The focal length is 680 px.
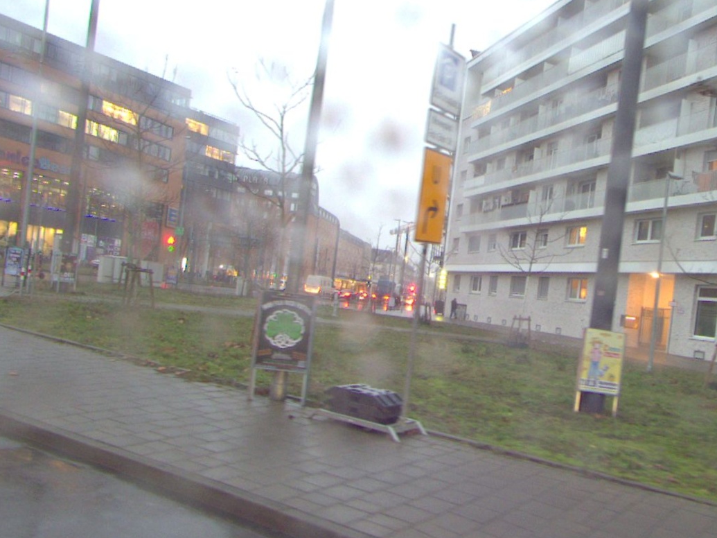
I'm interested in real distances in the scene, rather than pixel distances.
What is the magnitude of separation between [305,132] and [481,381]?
591cm

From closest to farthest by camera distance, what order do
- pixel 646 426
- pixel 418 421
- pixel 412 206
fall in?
pixel 412 206 → pixel 418 421 → pixel 646 426

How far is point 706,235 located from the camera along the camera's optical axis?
29.5 m

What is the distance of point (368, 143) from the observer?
6.95 metres

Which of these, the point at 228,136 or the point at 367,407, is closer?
the point at 367,407

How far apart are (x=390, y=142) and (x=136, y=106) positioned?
12.6m

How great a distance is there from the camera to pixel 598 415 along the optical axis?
30.1ft

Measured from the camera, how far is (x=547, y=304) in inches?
1680

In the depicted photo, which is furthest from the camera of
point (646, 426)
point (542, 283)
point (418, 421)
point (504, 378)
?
point (542, 283)

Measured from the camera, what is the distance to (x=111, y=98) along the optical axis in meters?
17.8

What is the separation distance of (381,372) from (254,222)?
32.5 meters

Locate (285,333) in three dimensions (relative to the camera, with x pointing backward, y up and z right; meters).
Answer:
(-8.26, -0.74, -0.83)

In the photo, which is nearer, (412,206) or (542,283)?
(412,206)

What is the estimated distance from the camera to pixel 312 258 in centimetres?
818

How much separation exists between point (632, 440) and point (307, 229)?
4740mm

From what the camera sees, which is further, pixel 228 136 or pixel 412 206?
pixel 228 136

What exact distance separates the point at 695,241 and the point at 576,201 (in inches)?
389

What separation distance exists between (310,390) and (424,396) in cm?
191

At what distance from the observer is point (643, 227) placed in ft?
111

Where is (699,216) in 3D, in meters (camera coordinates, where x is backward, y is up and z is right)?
(-29.70, 2.38, 15.64)

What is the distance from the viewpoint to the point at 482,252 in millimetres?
52150

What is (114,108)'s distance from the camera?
1763 cm

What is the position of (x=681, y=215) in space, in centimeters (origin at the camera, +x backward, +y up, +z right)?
(-3080, 252, 1528)
